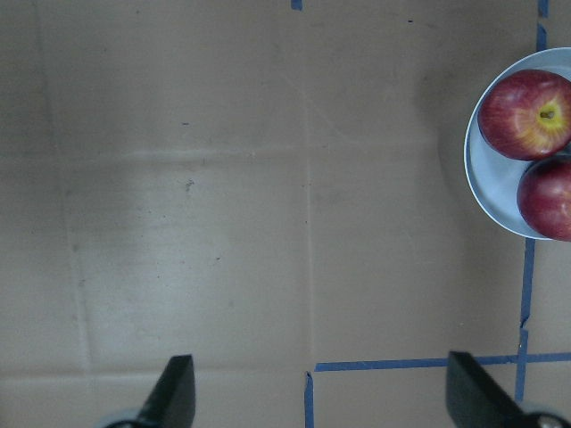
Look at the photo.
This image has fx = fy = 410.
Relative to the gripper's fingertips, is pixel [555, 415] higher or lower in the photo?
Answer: In the photo, pixel [555, 415] appears lower than the gripper's fingertips.
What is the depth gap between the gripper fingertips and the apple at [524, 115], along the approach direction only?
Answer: Roughly 0.195 m ahead of the tips.
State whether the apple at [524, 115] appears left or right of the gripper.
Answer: Hmm, right.
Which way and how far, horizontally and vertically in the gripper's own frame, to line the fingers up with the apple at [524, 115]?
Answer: You'd move 0.185 m to the right and 0.123 m up.
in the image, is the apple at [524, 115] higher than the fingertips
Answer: Yes.
